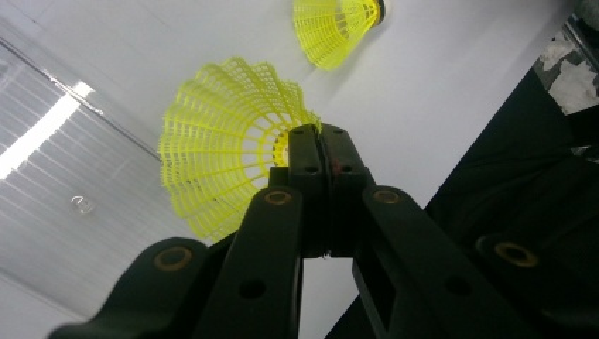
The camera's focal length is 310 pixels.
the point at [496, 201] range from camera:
0.362 metres
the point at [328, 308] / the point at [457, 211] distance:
0.190 metres
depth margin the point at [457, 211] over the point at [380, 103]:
0.072 metres
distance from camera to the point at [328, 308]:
0.291 metres
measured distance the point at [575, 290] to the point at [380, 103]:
0.248 metres
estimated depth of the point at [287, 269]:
0.058 metres
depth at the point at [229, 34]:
0.249 metres
